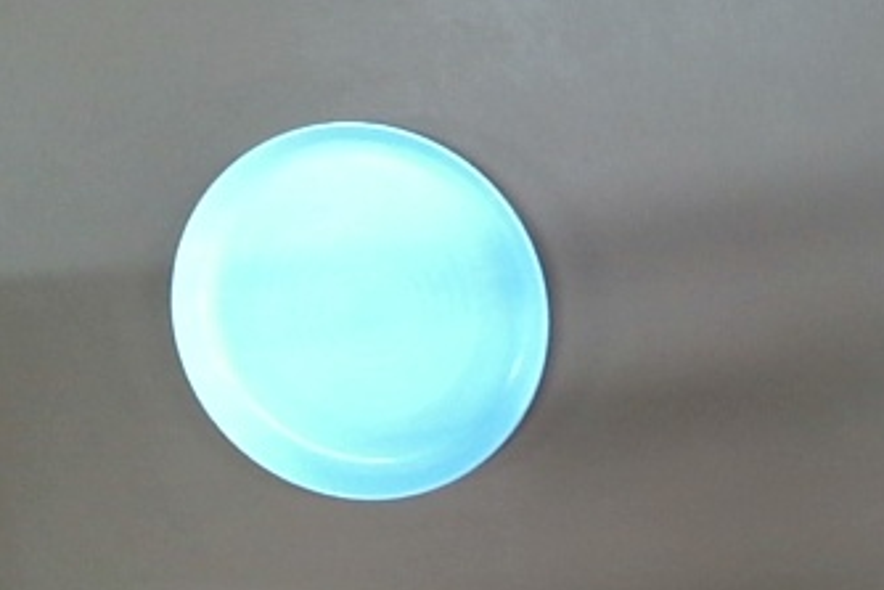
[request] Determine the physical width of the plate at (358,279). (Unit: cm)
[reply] 18.6 cm
